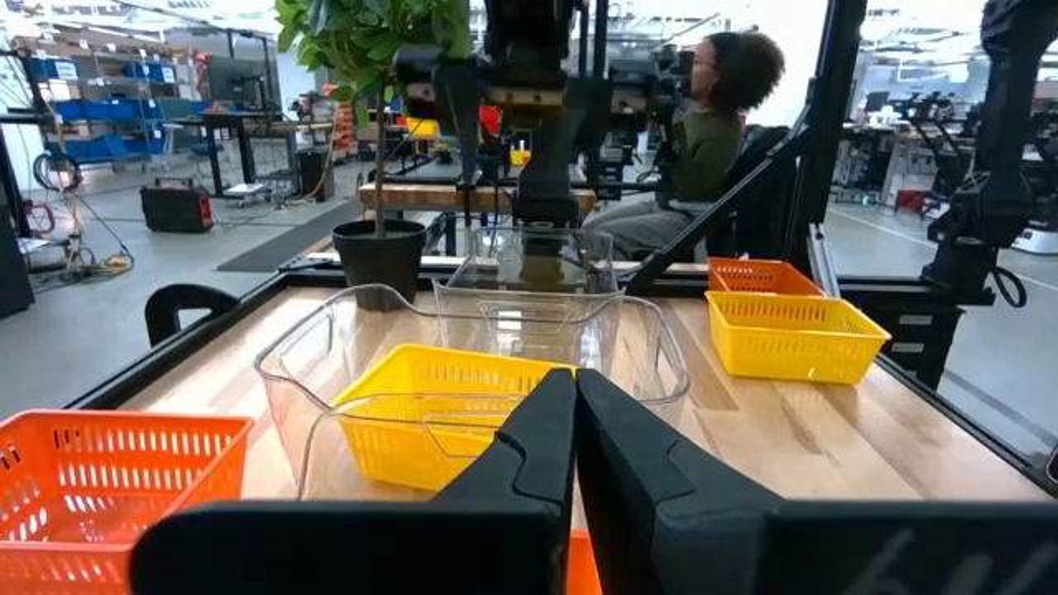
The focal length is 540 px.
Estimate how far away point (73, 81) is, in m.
4.29
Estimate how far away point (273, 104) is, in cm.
496.4
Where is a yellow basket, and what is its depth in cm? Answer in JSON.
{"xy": [787, 337], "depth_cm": 52.6}
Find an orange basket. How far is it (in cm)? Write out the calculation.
Pixel: (736, 275)
Endpoints: (709, 273), (809, 279)
Apparent span = sqrt((809 - 709)**2 + (279 - 273)**2) = 100 px
True span ~ 12.5 cm
Distance from the camera = focal length * true span / apparent span = 540 * 12.5 / 100 = 67.5 cm
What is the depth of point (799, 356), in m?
0.54
